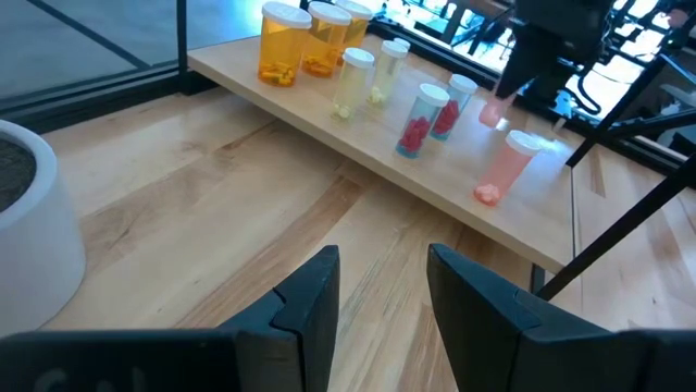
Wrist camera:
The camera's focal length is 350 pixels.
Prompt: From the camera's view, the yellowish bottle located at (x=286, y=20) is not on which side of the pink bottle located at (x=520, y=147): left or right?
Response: right

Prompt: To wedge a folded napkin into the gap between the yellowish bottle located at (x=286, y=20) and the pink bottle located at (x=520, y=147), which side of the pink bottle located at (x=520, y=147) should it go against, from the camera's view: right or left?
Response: left

